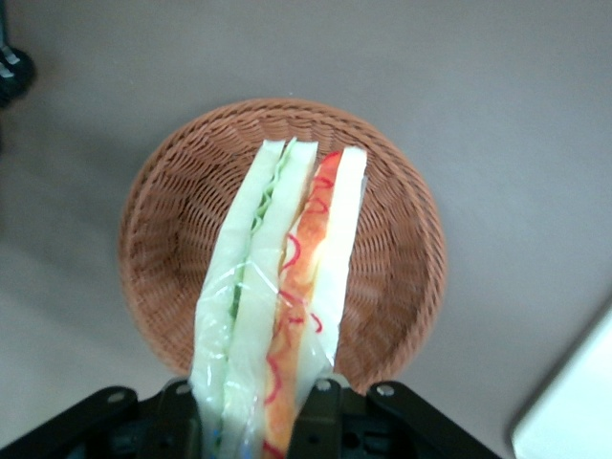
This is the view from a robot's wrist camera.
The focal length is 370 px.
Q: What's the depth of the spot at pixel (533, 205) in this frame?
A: 35.8 cm.
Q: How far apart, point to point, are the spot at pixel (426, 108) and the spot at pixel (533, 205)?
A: 14.1 cm.
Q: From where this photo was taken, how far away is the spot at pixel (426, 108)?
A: 34.6 cm.
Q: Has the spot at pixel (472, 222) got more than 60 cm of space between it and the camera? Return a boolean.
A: False
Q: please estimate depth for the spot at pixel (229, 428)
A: 10.2 cm.
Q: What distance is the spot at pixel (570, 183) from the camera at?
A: 35.2 cm.
